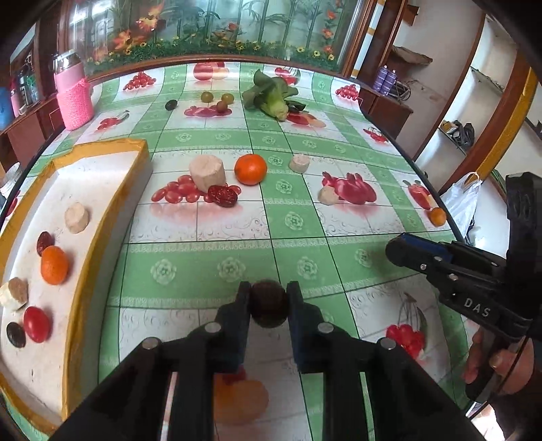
Input: How far from the camera would you say point <212, 116> is? Tell me briefly.
Output: Maybe 31.1cm.
Input: What distance is there between point <212, 116> and point <123, 182>? Tell me briefly.
Output: Somewhere around 23.3cm.
Input: Find the depth of point <142, 126>. Tell me briefly.
Output: Around 26.8cm.
Input: So how far away from us is point <220, 72> in this picture? Tell me briefly.
Output: Close to 39.2cm.
Input: What's the as-the-crow-flies distance from point <416, 114> to point <304, 81>? Tell me briefly.
Output: My estimate is 130.4cm.
Input: What's the z-distance of point <123, 182> from the camera? Tell me briefly.
Output: I'd say 14.4cm.
Input: Pick the nearer of point <169, 259> and point <416, 114>. Tell me briefly.
Output: The nearer one is point <169, 259>.
Input: Estimate how far from the lens point <304, 81> is. Tell me briefly.
Output: Its depth is about 44.0cm.
